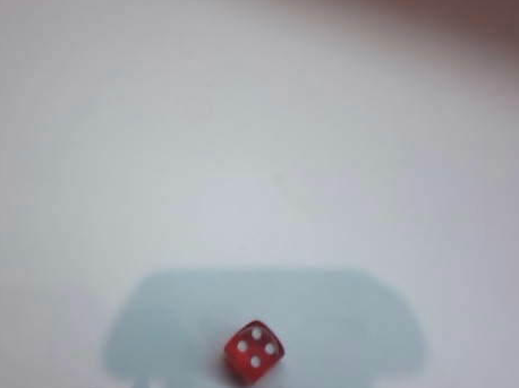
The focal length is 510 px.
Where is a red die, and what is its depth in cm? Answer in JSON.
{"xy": [254, 348], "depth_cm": 13.2}
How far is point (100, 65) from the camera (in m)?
0.190
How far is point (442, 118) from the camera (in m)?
0.186
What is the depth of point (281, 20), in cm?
20.6
